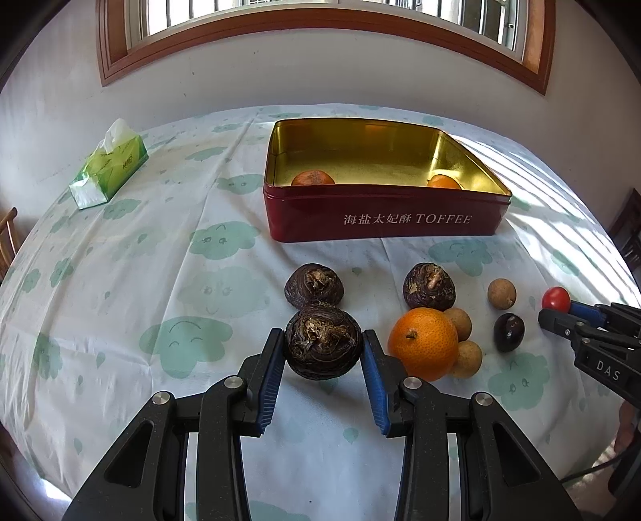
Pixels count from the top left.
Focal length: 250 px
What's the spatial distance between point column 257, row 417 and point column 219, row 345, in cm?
8.6
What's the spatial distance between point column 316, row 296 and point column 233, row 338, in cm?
5.8
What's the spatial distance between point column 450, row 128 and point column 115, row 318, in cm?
67.9
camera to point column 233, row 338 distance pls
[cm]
14.4
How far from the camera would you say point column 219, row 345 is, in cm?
13.9
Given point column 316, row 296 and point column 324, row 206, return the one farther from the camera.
point column 324, row 206
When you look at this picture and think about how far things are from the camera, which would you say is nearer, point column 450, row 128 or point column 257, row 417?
point column 257, row 417
